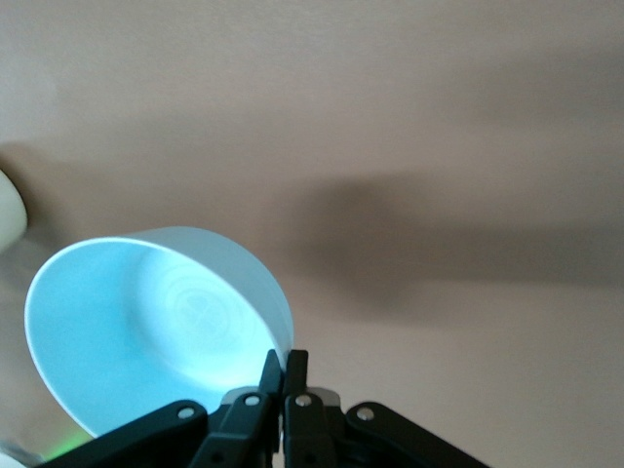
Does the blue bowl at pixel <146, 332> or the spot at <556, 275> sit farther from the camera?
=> The spot at <556, 275>.
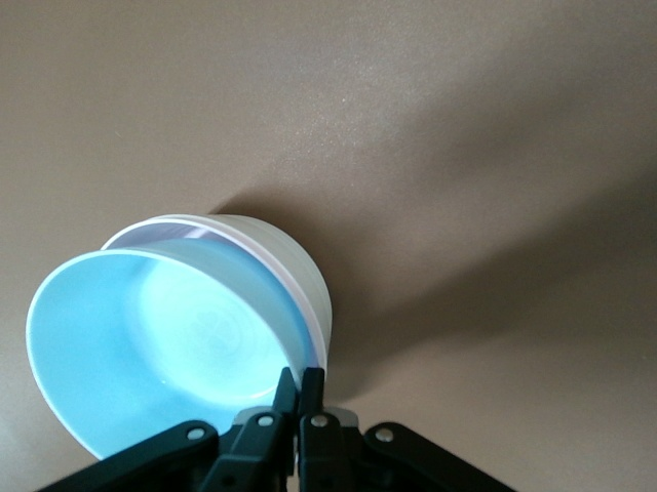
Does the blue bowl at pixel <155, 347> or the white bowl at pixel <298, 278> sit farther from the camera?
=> The blue bowl.
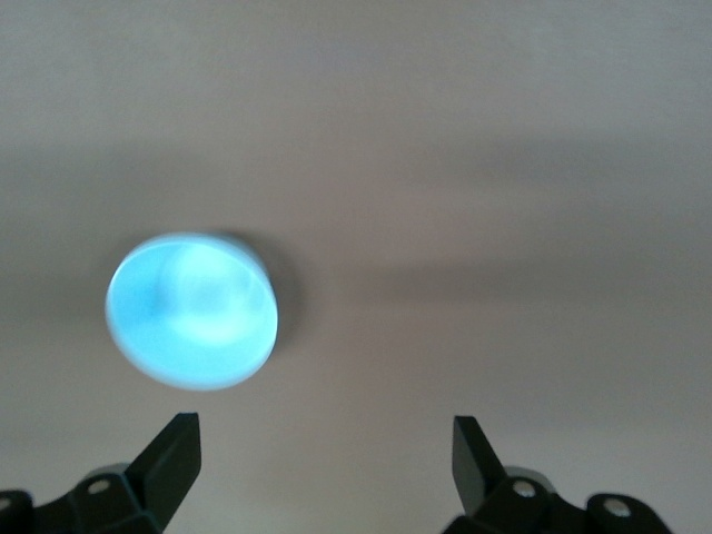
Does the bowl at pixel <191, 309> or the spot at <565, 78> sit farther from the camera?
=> The bowl at pixel <191, 309>.
